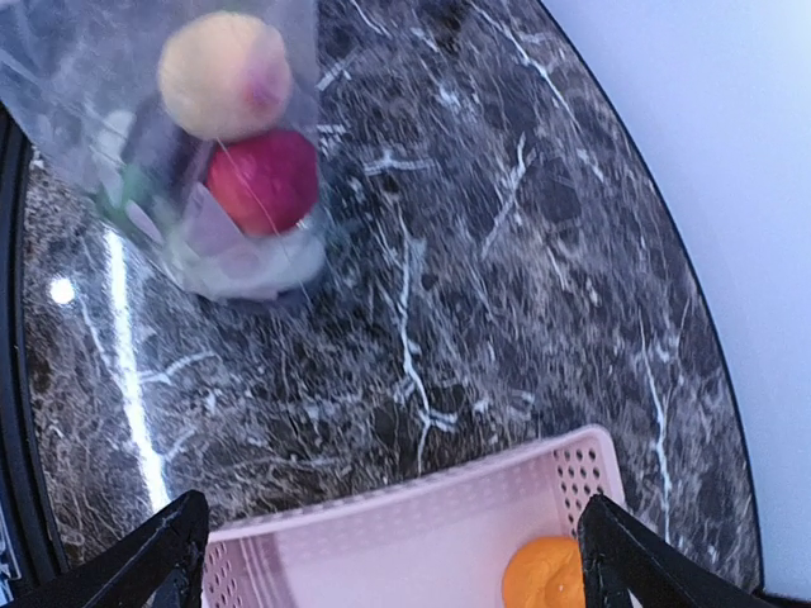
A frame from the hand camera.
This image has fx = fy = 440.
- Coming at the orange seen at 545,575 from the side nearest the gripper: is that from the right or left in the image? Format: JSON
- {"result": "left"}
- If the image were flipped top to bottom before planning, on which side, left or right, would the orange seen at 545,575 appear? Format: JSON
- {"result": "right"}
